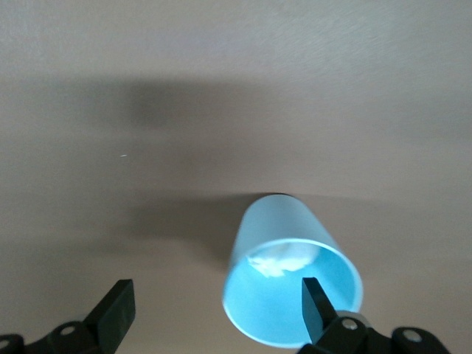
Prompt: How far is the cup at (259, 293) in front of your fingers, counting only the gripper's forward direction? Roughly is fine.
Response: 0.04m in the pointing direction.

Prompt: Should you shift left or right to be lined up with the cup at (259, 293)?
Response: For the cup at (259, 293), it's right.

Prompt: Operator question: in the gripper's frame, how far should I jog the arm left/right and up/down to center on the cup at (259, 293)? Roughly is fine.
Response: Go 0.03m right and 0.03m down.

